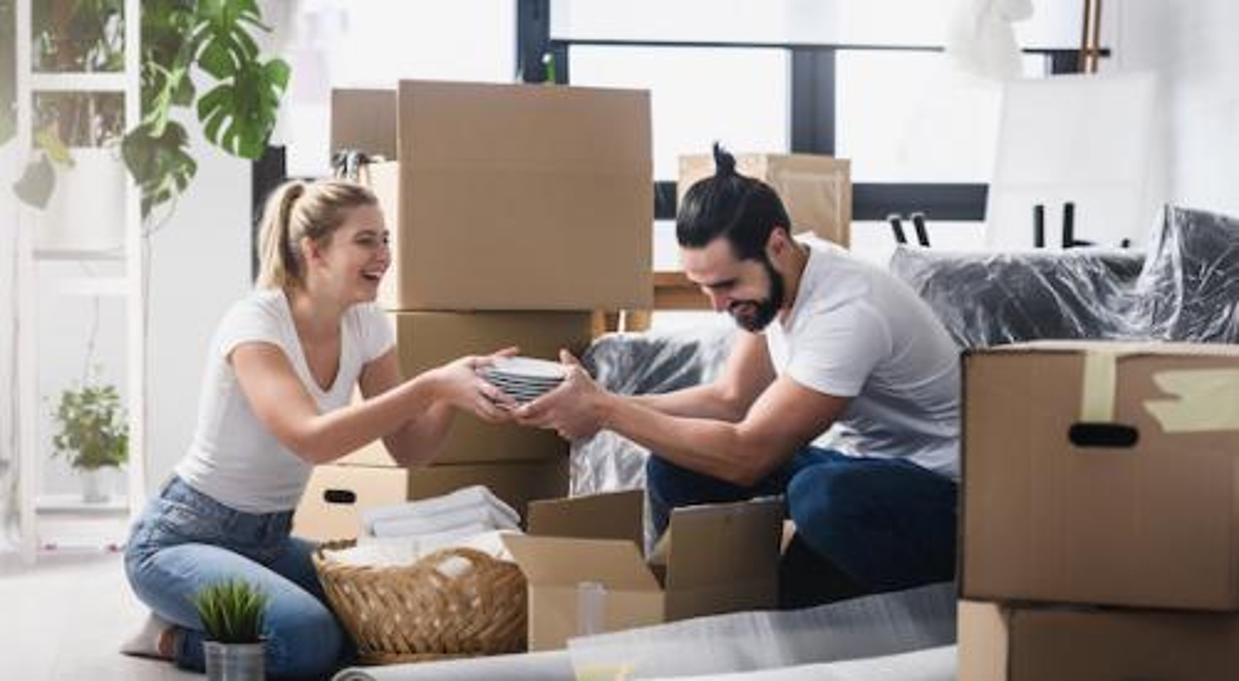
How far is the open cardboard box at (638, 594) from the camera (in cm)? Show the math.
Endpoints: (514, 560), (784, 509)
Actual size ≈ 38.8 cm
Size in pixels = √((784 − 514)² + (560 − 509)²) = 275 px
Focal length ≈ 2140 px
Distance = focal length × actual size ÷ size in pixels = 2140 × 38.8 ÷ 275 = 301.9 cm
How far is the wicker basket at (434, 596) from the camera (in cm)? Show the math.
Endpoints: (328, 600), (527, 600)
Actual size ≈ 30.2 cm
Size in pixels = 527 − 328 = 199 px
Distance = focal length × actual size ÷ size in pixels = 2140 × 30.2 ÷ 199 = 324.8 cm
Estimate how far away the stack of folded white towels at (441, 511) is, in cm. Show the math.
Endpoints: (361, 522), (517, 511)
Actual size ≈ 25.1 cm
Size in pixels = √((517 − 361)² + (522 − 511)²) = 156 px
Distance = focal length × actual size ÷ size in pixels = 2140 × 25.1 ÷ 156 = 344.3 cm
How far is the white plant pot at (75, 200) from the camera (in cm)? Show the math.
Endpoints: (83, 149), (83, 251)
Actual size ≈ 25.8 cm
Size in pixels = 251 − 149 = 102 px
Distance = focal length × actual size ÷ size in pixels = 2140 × 25.8 ÷ 102 = 541.3 cm
